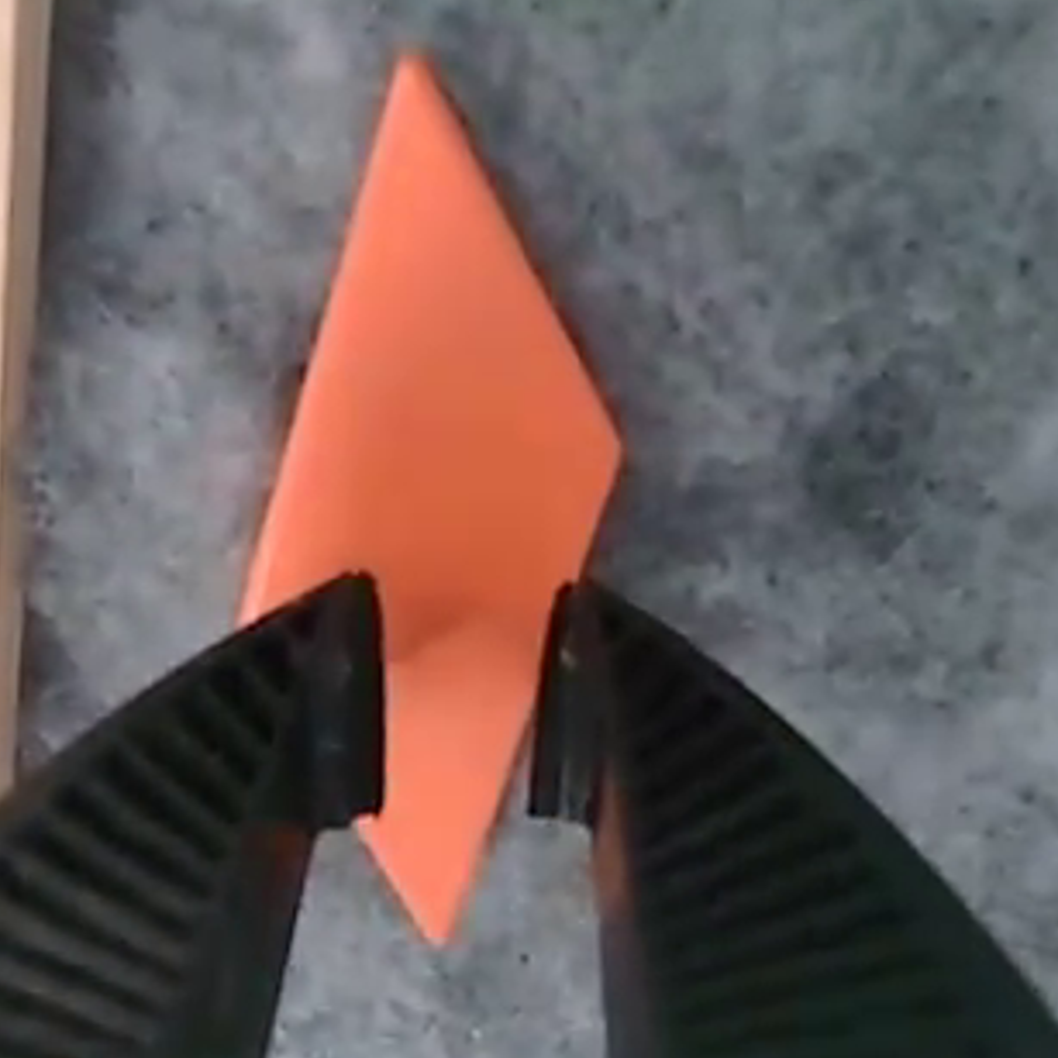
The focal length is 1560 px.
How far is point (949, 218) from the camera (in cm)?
12.6
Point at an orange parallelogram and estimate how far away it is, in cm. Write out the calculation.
Pixel: (439, 387)
Opposite edges: (279, 457), (590, 547)
Span in pixels = sqrt((590 - 279)^2 + (547 - 457)^2) = 324 px
Physical span: about 2.7 cm
Depth = focal length * physical span / span in pixels = 1560 * 2.7 / 324 = 13.0 cm
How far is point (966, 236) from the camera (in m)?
0.127
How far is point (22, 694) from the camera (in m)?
0.143
